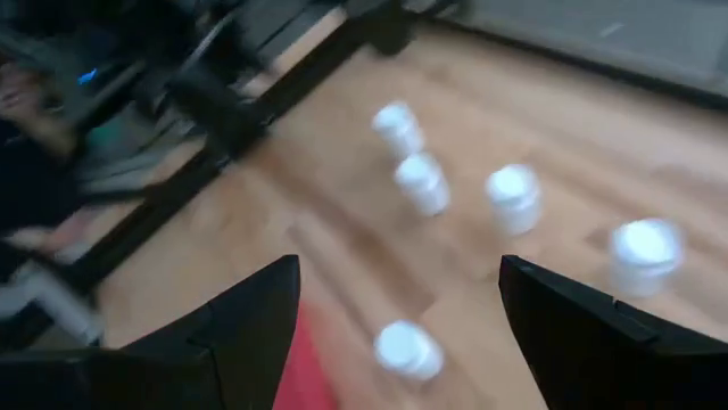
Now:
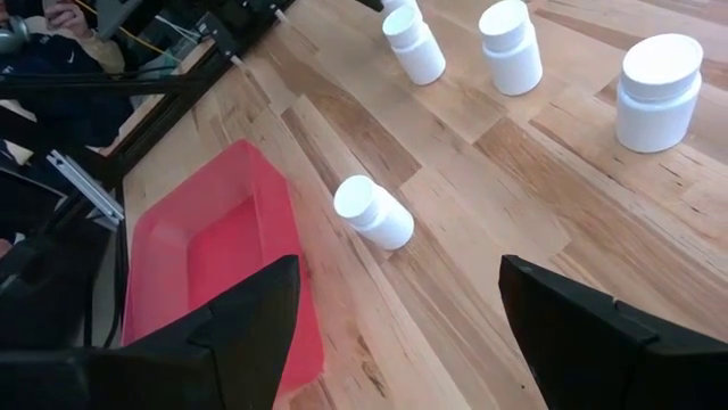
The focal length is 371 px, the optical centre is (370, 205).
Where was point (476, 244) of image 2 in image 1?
[503, 376]
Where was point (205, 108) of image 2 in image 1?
[195, 215]
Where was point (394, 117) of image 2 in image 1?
[405, 245]
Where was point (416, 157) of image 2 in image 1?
[433, 286]
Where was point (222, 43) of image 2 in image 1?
[211, 150]
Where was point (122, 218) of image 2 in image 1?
[99, 334]
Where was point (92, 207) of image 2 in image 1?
[57, 320]
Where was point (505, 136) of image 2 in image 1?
hidden
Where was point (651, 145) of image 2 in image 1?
[637, 293]
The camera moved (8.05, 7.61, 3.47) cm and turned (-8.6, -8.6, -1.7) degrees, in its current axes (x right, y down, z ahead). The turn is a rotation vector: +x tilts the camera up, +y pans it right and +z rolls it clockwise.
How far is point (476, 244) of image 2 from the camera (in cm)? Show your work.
Match in image 1: (503, 376)
Lens distortion: small
Corrected for the turn = (503, 376) rotated by (8.6, 8.6, 1.7) degrees = (555, 326)
Parallax in y = 326 - 244 = 82 px
Pixels from centre = 326 - 205 = 121 px
Depth = (focal length * move down - pixels from centre * move ahead) / parallax = (371 * 7.61 - 121 * 3.47) / 82 = (2823.31 - 419.87) / 82 = 2403.44 / 82 = 29.3 cm
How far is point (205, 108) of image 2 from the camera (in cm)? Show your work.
Match in image 1: (195, 215)
Lens distortion: small
Corrected for the turn = (195, 215) rotated by (8.6, 8.6, 1.7) degrees = (259, 156)
Parallax in x = 259 - 205 = 54 px
Pixels from centre = 259 - 370 = -111 px
Depth = (focal length * move right - pixels from centre * move ahead) / parallax = (371 * 8.05 - (-111) * 3.47) / 54 = (2986.55 - (-385.17)) / 54 = 3371.72 / 54 = 62.4 cm
